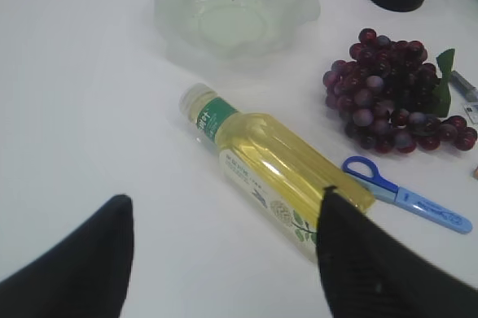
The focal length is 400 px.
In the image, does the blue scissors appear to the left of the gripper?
No

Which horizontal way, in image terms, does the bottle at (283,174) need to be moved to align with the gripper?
Left

